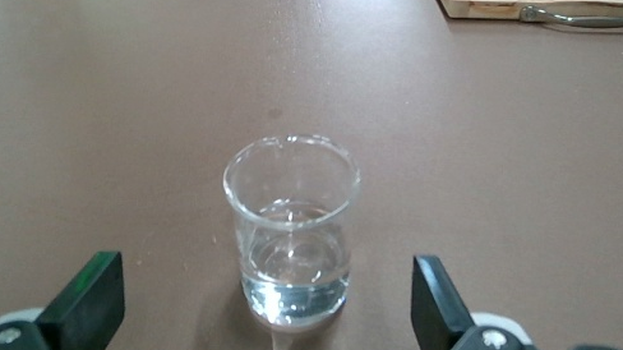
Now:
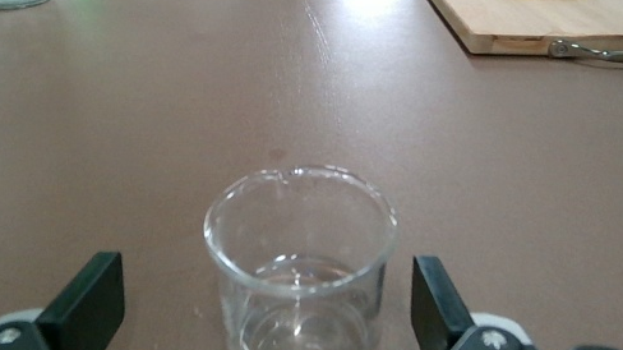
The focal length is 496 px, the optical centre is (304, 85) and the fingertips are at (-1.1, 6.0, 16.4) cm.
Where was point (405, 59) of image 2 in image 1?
[389, 22]
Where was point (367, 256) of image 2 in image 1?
[340, 199]
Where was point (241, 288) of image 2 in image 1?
[250, 223]
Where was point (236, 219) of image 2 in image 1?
[245, 173]
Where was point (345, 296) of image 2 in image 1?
[324, 228]
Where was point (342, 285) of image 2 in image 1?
[322, 221]
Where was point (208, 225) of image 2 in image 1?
[226, 180]
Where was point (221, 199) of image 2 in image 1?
[233, 162]
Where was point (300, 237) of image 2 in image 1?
[292, 185]
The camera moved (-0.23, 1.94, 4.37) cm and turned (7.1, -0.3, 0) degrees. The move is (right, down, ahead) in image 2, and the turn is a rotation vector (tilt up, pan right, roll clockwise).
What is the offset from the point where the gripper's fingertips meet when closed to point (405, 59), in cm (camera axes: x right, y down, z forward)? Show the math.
Same point in image 1: (389, 22)
Lens distortion: small
Corrected for the turn = (389, 22) rotated by (-7.1, 0.3, 0) degrees = (391, 84)
Disparity in y = 84 − 59 = 25 px
Pixels from centre = 84 − 85 = -1 px
Depth = (focal length × move down − pixels from centre × move ahead) ÷ disparity = (496 × 1.94 − (-1) × 4.37) ÷ 25 = (962.24 − (-4.37)) ÷ 25 = 966.61 ÷ 25 = 38.7 cm
Right of the camera = (x − centre x) × depth ÷ focal length = (405 − 304) × 38.7 ÷ 496 = 7.9 cm
Down from the camera = (y − centre y) × depth ÷ focal length = (59 − 85) × 38.7 ÷ 496 = -2.0 cm
From the fingertips = (right, down, depth) − fingertips = (7.9, -2.0, 38.7) − (-1.1, 6.0, 16.4) = (9.0, -8.0, 22.3) cm
Would the fingertips close on that exact spot? no
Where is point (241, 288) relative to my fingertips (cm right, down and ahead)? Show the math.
Same point in image 1: (250, 223)
Lens distortion: small
Corrected for the turn = (250, 223) rotated by (-7.1, 0.3, 0) degrees = (250, 292)
Disparity in x = 250 − 241 = 9 px, too small to triangulate
Depth by eye ≈ 16.0 cm
Right of the camera = (x − centre x) × depth ÷ focal length = (241 − 304) × 16.0 ÷ 496 = -2.0 cm
Down from the camera = (y − centre y) × depth ÷ focal length = (288 − 85) × 16.0 ÷ 496 = 6.5 cm
From the fingertips = (right, down, depth) − fingertips = (-2.0, 6.5, 16.0) − (-1.1, 6.0, 16.4) = (-0.9, 0.5, -0.4) cm
Would the fingertips close on that exact spot? yes
